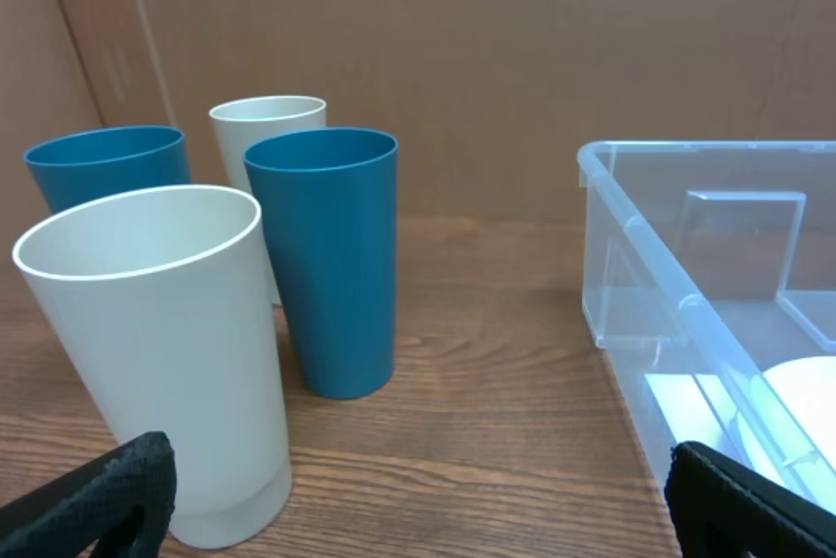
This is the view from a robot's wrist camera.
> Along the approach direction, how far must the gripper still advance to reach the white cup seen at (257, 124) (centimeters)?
30.1
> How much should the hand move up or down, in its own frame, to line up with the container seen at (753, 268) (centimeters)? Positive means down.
+10.4
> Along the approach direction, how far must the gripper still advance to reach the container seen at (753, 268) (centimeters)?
31.2
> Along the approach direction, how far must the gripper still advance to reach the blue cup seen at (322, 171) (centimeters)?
18.3
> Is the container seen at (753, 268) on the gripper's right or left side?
right
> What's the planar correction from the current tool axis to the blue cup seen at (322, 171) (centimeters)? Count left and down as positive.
(+5.2, -1.0)
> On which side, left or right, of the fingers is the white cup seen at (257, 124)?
left
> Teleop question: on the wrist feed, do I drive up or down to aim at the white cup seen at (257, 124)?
up
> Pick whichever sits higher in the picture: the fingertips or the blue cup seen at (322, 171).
the blue cup seen at (322, 171)
